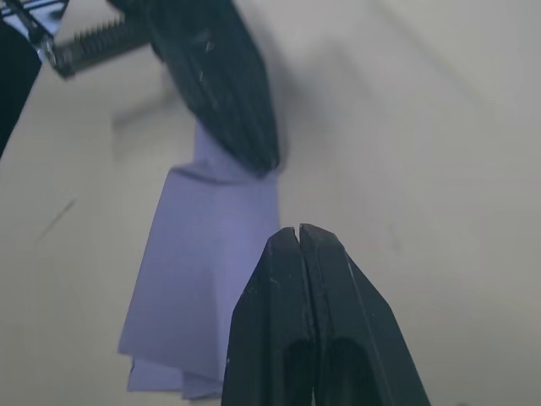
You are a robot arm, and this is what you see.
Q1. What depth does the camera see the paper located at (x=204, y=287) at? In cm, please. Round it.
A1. 11 cm.

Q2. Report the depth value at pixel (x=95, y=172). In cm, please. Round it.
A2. 14 cm or so.

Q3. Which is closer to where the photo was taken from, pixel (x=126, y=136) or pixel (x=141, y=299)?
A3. Pixel (x=141, y=299).

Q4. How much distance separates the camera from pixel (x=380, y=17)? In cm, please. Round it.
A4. Pixel (x=380, y=17) sits about 17 cm away.

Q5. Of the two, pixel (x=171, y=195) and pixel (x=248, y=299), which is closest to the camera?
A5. That would be pixel (x=248, y=299).

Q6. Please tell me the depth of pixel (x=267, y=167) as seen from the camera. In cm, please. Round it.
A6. Looks like 13 cm.

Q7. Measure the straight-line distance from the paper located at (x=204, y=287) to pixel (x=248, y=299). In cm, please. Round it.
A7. It comes to 5 cm.

